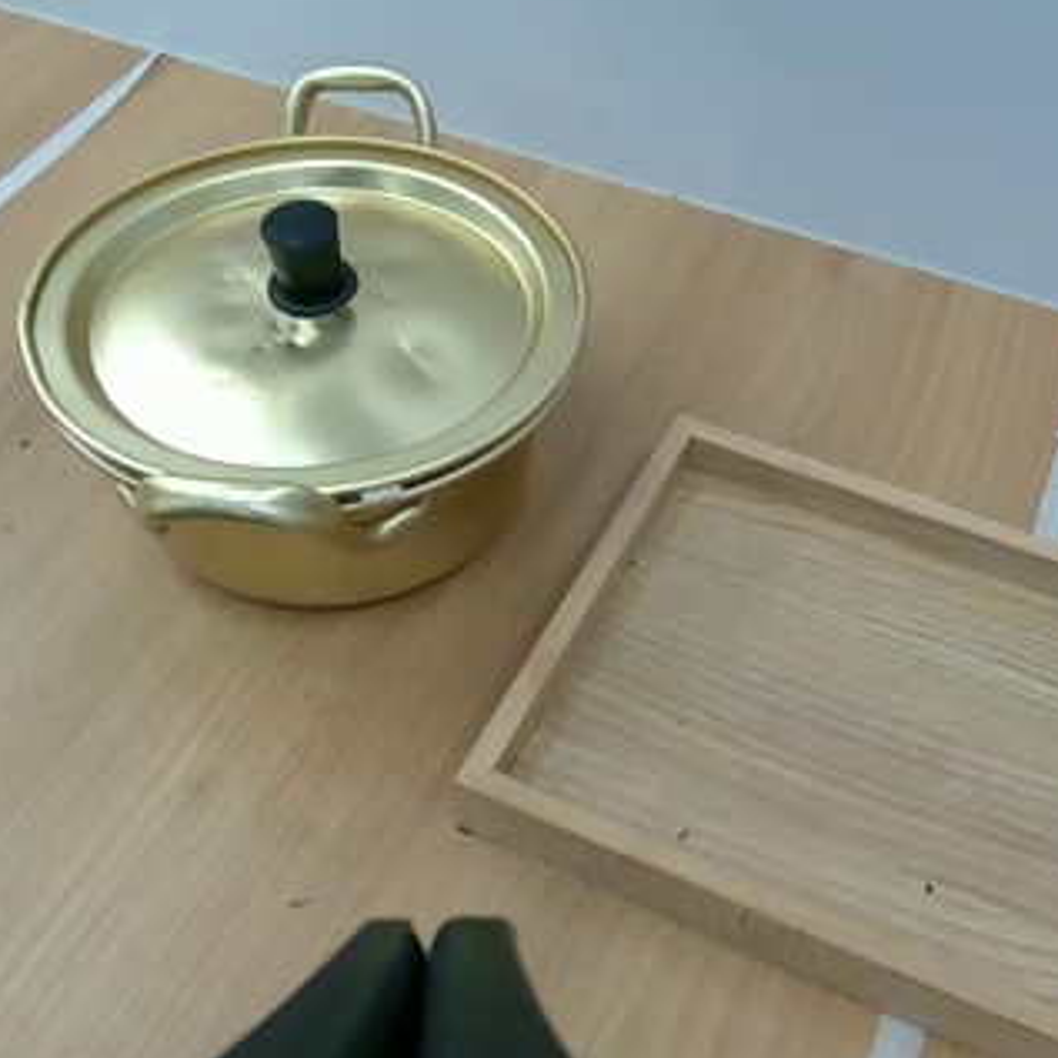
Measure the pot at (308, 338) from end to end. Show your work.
Actual span: about 16.5 cm
Opposite edges: (170, 169), (492, 535)
Span in the image = sqrt((492 - 170)^2 + (535 - 169)^2) = 487 px
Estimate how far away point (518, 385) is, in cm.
37.4
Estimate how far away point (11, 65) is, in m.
0.603
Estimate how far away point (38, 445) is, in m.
0.456
